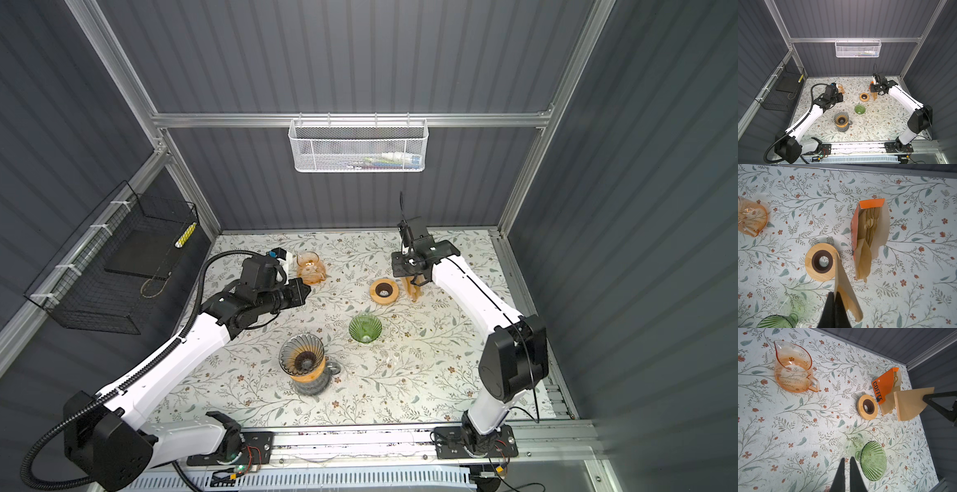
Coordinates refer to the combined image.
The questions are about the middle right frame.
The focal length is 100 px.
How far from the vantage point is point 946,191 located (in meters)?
0.338

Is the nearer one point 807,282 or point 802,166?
point 807,282

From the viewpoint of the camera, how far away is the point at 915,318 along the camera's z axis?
0.281m

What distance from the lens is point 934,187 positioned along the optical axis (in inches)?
13.28

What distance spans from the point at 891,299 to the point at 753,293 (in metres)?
0.403

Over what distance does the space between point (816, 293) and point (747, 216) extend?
13.75 inches

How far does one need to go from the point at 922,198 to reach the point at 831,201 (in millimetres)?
288

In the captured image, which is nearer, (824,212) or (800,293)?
(800,293)

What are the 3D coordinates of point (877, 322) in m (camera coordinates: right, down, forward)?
(0.077, 0.190, 0.273)

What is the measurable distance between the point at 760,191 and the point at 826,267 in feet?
1.170

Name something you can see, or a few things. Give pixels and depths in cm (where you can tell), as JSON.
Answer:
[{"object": "dark insert", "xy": [821, 261], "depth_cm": 28.4}, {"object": "orange cardboard filter box", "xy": [855, 230]}]

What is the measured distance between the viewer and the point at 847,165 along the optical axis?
13.70 inches

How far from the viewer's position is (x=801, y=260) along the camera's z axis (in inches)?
11.07

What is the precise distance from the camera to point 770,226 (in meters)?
0.289

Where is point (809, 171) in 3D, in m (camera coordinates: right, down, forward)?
(-0.140, -0.253, 0.324)

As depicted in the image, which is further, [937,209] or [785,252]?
[937,209]

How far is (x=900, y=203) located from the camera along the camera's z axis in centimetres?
32.4

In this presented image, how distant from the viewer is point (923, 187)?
1.102 feet
